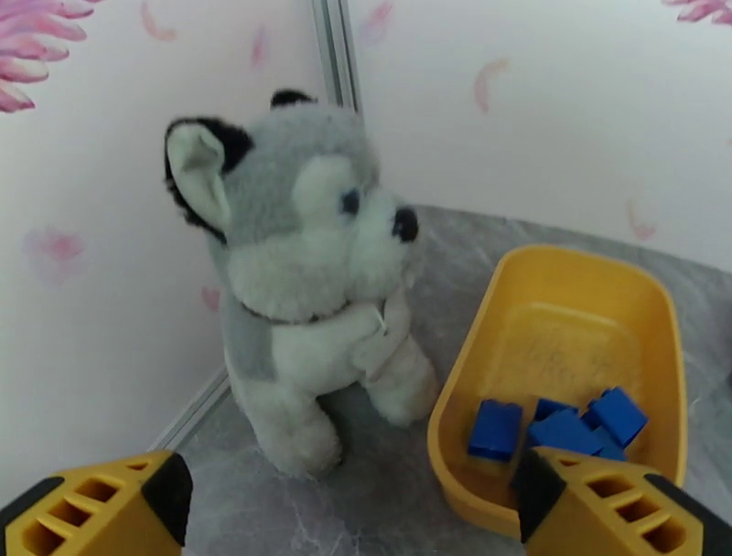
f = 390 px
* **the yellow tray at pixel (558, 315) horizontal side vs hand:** Right
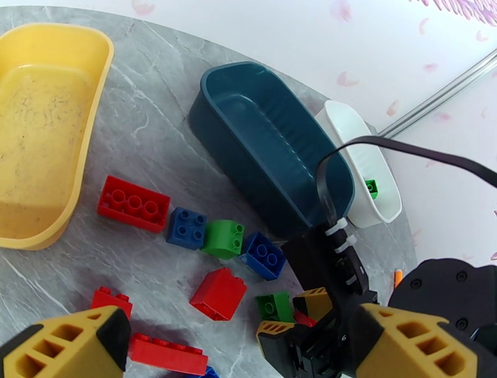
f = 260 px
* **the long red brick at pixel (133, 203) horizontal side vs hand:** Left
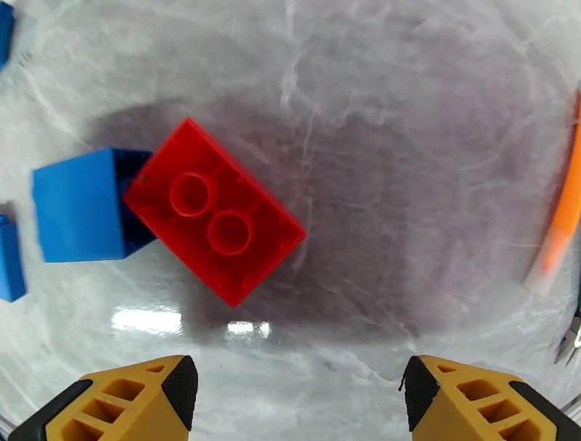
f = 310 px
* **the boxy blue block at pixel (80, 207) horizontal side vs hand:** Left
